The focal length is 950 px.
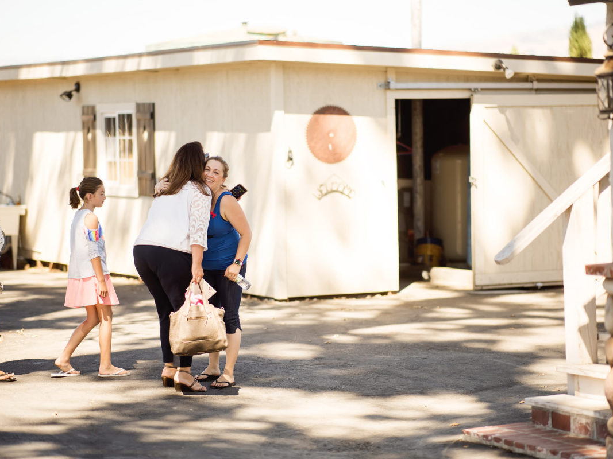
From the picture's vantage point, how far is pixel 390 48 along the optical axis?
35.2ft

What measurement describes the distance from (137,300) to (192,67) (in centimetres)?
289

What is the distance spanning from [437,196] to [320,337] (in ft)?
21.2

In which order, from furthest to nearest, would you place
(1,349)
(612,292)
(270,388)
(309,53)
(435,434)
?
1. (309,53)
2. (1,349)
3. (270,388)
4. (435,434)
5. (612,292)

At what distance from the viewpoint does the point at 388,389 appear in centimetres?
644

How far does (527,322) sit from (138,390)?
14.2ft

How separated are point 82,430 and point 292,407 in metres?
1.32

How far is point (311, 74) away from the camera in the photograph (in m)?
10.7

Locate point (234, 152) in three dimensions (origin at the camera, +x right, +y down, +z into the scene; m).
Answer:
(-0.84, -0.90, 11.08)

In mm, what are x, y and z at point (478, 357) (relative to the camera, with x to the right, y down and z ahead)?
(1372, 1018, 7526)

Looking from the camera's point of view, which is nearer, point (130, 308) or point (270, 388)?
point (270, 388)

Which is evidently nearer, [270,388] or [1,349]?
[270,388]

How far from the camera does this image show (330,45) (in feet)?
34.0

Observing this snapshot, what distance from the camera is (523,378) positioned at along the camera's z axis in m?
6.68

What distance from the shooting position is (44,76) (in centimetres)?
1393

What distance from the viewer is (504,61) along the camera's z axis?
11.5m

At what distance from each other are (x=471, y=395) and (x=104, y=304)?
2634 mm

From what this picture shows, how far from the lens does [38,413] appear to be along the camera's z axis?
18.9ft

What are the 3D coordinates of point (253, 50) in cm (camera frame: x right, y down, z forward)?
(-57, -192, 1014)

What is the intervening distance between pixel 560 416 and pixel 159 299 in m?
2.75

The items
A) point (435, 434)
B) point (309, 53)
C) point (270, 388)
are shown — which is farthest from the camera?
point (309, 53)

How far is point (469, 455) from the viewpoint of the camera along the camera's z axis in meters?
4.83

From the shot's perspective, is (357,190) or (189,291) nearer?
(189,291)
